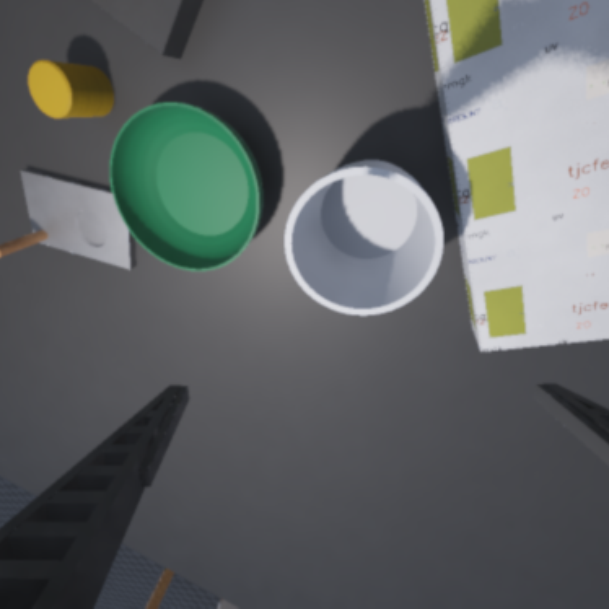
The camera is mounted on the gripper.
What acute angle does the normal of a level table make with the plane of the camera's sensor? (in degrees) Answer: 59
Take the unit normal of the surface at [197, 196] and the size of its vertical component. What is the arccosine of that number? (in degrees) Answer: 0
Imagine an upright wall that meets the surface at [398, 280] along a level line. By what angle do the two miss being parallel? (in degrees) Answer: 4
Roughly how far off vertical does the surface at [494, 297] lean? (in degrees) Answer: 90
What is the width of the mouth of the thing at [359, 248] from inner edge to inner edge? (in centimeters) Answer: 7
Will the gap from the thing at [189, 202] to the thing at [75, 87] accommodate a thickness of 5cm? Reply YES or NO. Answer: NO.
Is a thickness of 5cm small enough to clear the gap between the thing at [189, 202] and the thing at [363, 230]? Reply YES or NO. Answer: NO.
